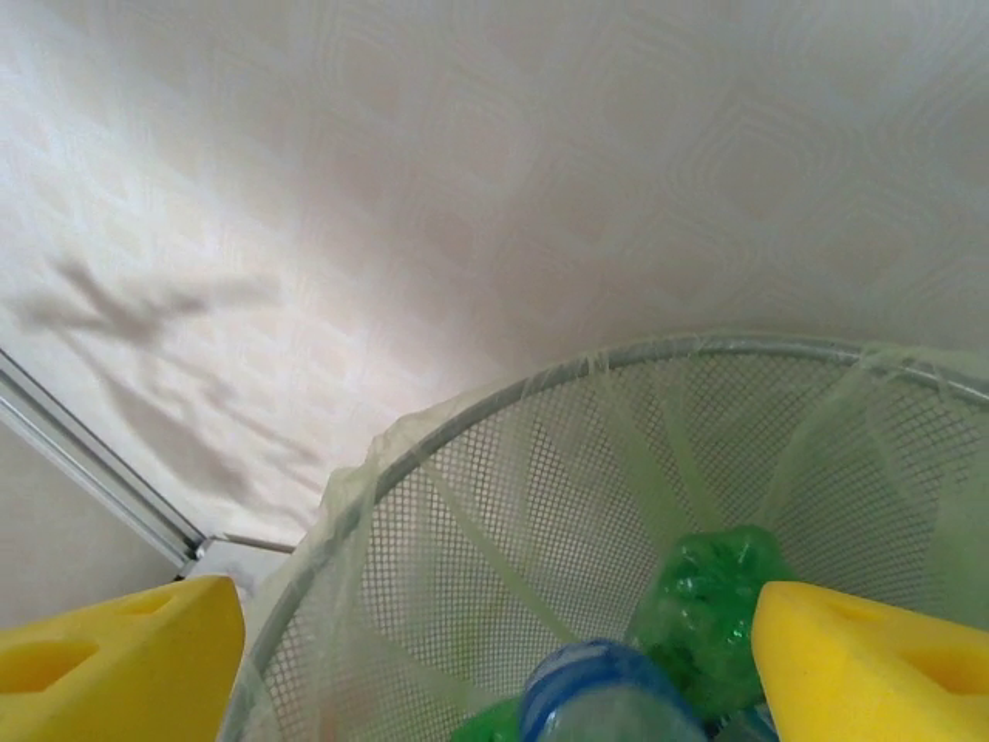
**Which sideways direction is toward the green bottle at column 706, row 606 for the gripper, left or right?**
right

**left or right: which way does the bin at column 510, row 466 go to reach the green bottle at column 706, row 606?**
right

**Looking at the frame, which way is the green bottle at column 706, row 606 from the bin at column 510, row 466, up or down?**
down

